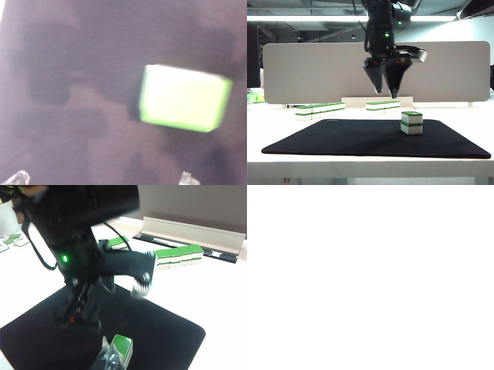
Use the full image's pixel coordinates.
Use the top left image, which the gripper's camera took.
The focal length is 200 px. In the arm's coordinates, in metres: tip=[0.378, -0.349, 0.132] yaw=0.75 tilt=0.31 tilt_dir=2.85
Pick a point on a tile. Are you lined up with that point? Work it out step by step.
Tile: at (182, 98)
Where the gripper would land: (125, 122)
Gap right in the image ≈ 0.041 m
Gap up in the image ≈ 0.033 m
Image right, in the arm's axes = (cos(yaw), sin(yaw)) = (cos(0.75), sin(0.75)) = (0.732, 0.682)
Image up, in the arm's axes = (-sin(yaw), cos(yaw)) = (-0.682, 0.732)
Move = gap right · image right + gap up · image up = 0.041 · (0.732, 0.682) + 0.033 · (-0.682, 0.732) = (0.008, 0.052) m
Goal = tip + move = (0.378, -0.349) + (0.008, 0.052) = (0.386, -0.297) m
Length of the move = √(0.008² + 0.052²) = 0.053 m
Lined up (within 0.02 m)? 0.053 ≥ 0.02, so no
